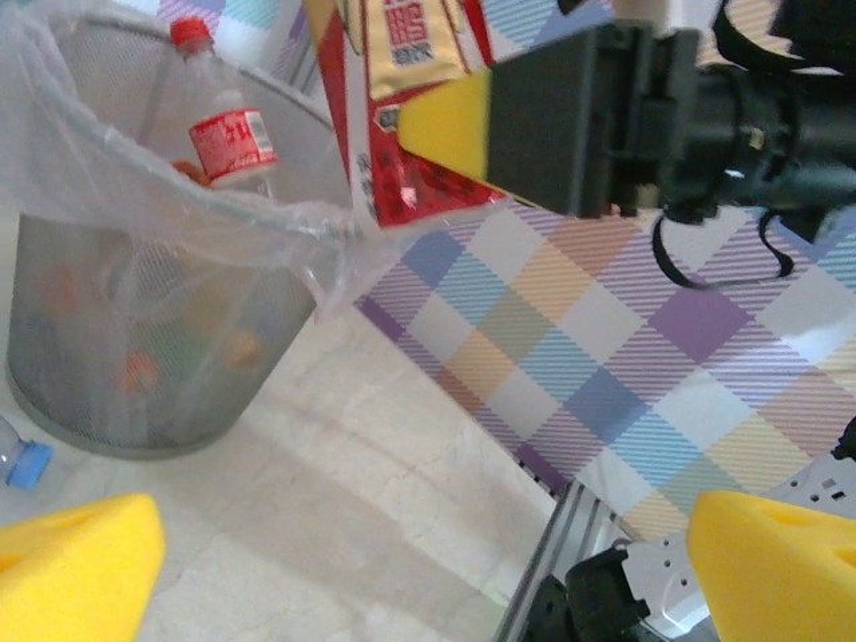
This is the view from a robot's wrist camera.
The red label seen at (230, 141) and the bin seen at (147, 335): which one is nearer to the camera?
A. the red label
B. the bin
B. the bin
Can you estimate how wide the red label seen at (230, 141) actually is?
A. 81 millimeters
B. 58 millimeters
B. 58 millimeters
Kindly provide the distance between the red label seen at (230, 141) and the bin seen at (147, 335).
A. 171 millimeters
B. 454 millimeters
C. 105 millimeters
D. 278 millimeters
A. 171 millimeters
